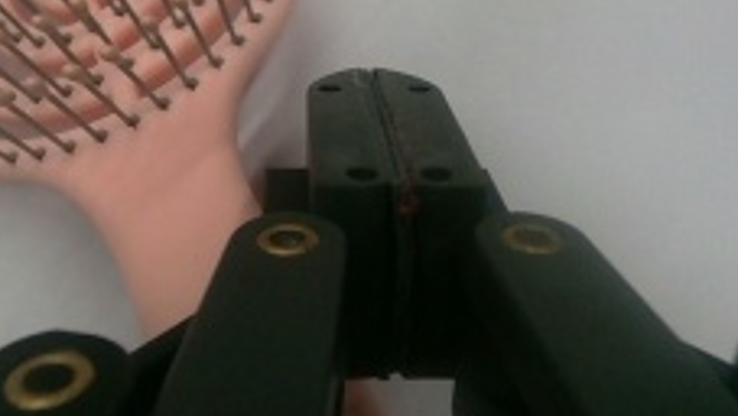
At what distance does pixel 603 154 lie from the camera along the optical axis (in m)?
0.11

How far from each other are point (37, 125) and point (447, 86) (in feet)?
0.21

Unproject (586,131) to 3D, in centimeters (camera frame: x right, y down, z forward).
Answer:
(3.5, -1.2, 11.4)

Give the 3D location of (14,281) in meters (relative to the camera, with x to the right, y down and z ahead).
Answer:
(-0.057, 0.012, 0.112)

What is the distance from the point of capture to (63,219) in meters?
0.11

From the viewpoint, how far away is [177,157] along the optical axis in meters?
0.10

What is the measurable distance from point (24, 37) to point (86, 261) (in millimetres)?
36

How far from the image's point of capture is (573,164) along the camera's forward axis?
113 mm

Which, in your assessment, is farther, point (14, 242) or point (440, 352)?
point (14, 242)

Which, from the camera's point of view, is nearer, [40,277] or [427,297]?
[427,297]

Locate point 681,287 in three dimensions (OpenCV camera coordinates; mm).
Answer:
(46, 12, 107)

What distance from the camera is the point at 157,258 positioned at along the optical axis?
91 millimetres

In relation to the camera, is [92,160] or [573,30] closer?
[92,160]

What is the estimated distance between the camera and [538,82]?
116 millimetres

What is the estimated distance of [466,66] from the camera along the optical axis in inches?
4.63

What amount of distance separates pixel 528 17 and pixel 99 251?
81 millimetres

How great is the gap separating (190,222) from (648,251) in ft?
0.22

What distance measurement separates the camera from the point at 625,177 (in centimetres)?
11.2

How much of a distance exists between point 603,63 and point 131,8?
75 millimetres

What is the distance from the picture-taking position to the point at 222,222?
9.2 cm

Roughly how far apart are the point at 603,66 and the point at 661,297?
3.8 centimetres
